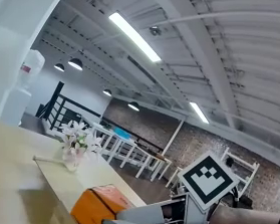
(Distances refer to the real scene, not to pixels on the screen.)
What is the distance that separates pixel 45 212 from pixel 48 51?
557.1cm

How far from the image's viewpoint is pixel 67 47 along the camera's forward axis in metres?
4.71

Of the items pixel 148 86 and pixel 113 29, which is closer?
pixel 113 29

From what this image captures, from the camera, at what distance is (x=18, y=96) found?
1.29 meters

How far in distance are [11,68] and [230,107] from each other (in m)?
4.20

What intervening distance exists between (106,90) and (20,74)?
348.5cm

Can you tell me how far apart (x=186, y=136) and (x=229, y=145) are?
51.81 inches

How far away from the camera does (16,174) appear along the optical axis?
0.32 m

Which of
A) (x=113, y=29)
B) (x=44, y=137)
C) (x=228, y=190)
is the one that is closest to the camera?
(x=228, y=190)

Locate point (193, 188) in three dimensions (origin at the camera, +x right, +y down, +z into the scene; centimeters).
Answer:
(7.9, 10.2, 19.6)

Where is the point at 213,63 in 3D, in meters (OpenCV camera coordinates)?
(1.285, -0.864, 2.701)

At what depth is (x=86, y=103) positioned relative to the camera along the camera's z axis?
4793 mm

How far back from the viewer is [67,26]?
12.864 ft

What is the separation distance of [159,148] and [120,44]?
119.18 inches

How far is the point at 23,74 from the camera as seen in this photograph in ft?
4.44

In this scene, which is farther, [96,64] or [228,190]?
[96,64]

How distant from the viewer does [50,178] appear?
0.30 metres

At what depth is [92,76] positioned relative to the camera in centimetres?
495.5

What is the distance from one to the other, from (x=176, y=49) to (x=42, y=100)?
4.16m

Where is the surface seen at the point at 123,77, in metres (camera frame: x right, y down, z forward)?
(-0.482, -1.083, 4.875)

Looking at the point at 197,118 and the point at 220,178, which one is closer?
the point at 220,178

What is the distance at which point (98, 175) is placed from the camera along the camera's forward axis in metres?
0.68

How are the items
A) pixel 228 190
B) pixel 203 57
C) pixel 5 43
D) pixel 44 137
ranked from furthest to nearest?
1. pixel 203 57
2. pixel 44 137
3. pixel 5 43
4. pixel 228 190
